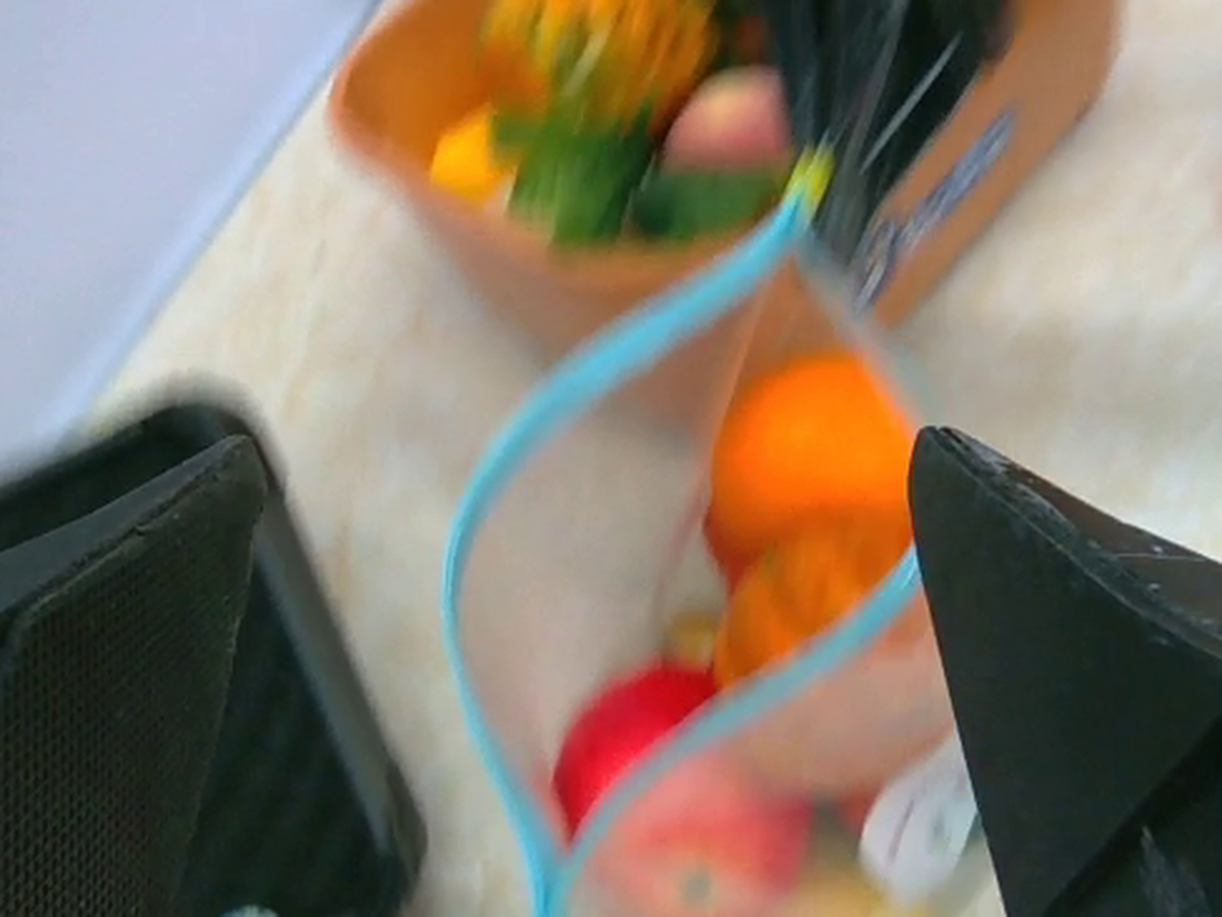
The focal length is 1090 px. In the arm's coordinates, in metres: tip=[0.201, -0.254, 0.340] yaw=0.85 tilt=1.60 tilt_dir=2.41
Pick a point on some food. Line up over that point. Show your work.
Food: pixel (812, 577)
Going straight down, the gripper lands: below the image
Offset right in the image: about 0.008 m
Offset up in the image: about 0.055 m
Image right, in the arm's axes = (cos(yaw), sin(yaw)) = (cos(0.85), sin(0.85)) = (0.660, 0.751)
Image up, in the arm's axes = (-sin(yaw), cos(yaw)) = (-0.751, 0.660)
Move = offset right * image right + offset up * image up = 0.008 * (0.660, 0.751) + 0.055 * (-0.751, 0.660) = (-0.036, 0.042) m
New position = tip + move = (0.201, -0.254) + (-0.036, 0.042) = (0.165, -0.212) m
Length of the move = sqrt((-0.036)^2 + 0.042^2) = 0.055 m
Lined up before moving (within 0.02 m)? 0.055 >= 0.02, so no
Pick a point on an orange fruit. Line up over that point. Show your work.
Orange fruit: pixel (812, 452)
Going straight down, the gripper lands: below the image
Offset right in the image: about 0.011 m
Offset up in the image: about 0.106 m
Image right, in the arm's axes = (cos(yaw), sin(yaw)) = (cos(0.85), sin(0.85)) = (0.660, 0.751)
Image up, in the arm's axes = (-sin(yaw), cos(yaw)) = (-0.751, 0.660)
Move = offset right * image right + offset up * image up = 0.011 * (0.660, 0.751) + 0.106 * (-0.751, 0.660) = (-0.072, 0.078) m
New position = tip + move = (0.201, -0.254) + (-0.072, 0.078) = (0.129, -0.176) m
Length of the move = sqrt((-0.072)^2 + 0.078^2) = 0.106 m
Lined up before moving (within 0.02 m)? 0.106 >= 0.02, so no
